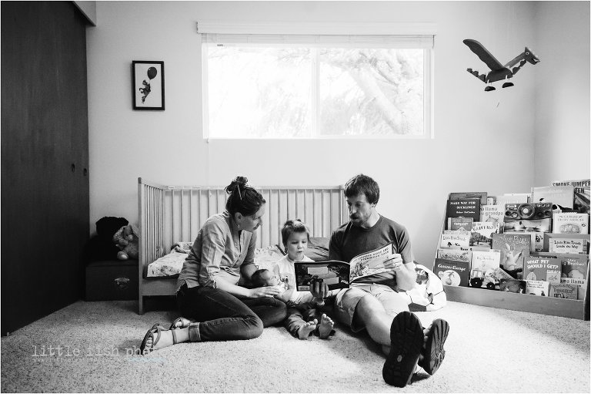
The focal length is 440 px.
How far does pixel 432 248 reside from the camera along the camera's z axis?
3.39m

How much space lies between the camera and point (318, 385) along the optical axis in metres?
1.34

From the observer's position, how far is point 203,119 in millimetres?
3283

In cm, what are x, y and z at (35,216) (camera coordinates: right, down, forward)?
(-135, 10, 227)

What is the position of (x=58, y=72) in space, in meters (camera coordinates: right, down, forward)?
(-1.43, -0.75, 2.64)

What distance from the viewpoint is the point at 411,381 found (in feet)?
4.41

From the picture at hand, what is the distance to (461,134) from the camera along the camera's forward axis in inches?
133

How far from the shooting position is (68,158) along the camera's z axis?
2.75 metres

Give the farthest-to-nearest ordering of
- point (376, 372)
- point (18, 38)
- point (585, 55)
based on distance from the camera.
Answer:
point (585, 55)
point (18, 38)
point (376, 372)

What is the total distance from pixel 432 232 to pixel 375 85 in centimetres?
123

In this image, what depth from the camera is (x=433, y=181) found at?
3383 mm

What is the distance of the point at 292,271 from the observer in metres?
2.12

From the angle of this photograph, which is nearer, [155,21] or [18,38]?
[18,38]

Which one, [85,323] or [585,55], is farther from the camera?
[585,55]

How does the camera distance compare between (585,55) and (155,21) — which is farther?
(155,21)

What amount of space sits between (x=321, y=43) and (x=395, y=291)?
213 centimetres

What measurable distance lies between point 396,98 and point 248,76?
117 cm

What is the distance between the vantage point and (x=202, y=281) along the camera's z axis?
1896 mm

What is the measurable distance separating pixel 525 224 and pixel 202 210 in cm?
215

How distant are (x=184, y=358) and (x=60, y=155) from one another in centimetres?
166

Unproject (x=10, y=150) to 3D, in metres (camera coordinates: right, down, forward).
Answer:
(-1.34, -0.22, 2.05)

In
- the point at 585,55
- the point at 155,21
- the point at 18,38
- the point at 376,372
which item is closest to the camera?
the point at 376,372

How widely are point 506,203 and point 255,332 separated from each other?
180cm
